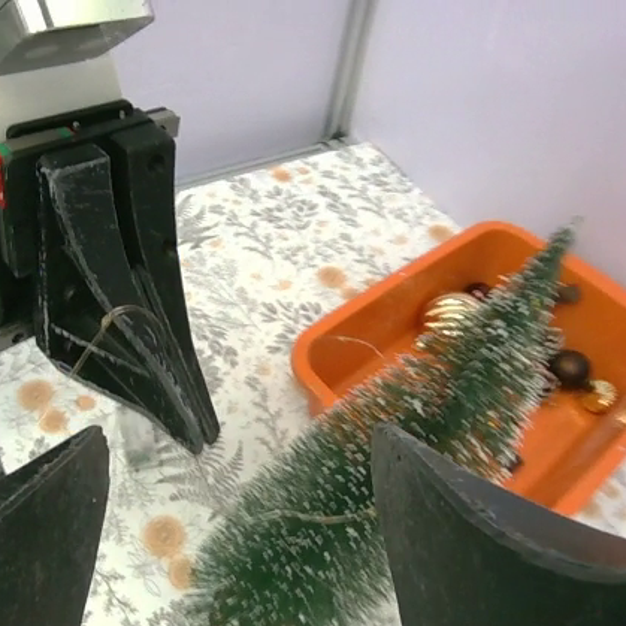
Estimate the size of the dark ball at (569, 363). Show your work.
True size ≈ 4.5 cm
Endpoints: (569, 350), (569, 389)
Size in pixels = 389 - 350 = 39 px
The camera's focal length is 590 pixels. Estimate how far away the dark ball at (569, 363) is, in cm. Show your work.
Distance = focal length · true size / size in pixels = 590 · 4.5 / 39 = 68.1 cm
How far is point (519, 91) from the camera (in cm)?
70.7
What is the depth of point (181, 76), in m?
0.82
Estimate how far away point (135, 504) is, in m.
0.57
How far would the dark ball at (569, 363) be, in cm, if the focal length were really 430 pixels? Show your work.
Distance = focal length · true size / size in pixels = 430 · 4.5 / 39 = 49.6 cm
